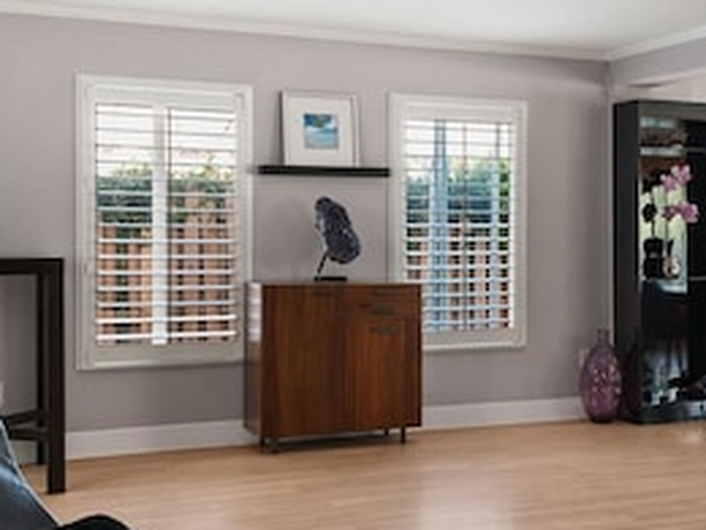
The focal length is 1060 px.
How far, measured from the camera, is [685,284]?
706cm

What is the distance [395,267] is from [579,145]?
1575mm

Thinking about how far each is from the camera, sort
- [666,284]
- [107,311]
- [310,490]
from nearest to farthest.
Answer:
[310,490] → [107,311] → [666,284]

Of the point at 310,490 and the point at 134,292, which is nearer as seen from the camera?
the point at 310,490

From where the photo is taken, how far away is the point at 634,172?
22.5 ft

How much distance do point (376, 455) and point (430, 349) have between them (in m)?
1.03

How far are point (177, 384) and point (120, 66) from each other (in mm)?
1801

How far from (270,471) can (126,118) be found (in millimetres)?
2111

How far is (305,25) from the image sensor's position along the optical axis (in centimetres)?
622

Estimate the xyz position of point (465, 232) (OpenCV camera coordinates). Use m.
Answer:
(0.72, -0.20, 6.75)

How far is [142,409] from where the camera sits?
6.02m

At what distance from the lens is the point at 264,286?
5.83 metres

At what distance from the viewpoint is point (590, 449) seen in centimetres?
596

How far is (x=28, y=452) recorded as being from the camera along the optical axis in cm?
578

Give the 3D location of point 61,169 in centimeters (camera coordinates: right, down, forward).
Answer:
(-158, -51, 586)

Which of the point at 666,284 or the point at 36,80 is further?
the point at 666,284

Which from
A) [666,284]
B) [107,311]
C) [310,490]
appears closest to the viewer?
[310,490]

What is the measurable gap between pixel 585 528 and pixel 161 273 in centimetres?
285

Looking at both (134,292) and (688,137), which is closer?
(134,292)

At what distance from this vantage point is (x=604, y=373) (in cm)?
682

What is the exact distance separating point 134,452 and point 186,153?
5.59 ft

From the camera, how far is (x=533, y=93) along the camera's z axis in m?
6.93

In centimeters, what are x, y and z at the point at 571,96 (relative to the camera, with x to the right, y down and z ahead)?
(145, -111, 704)
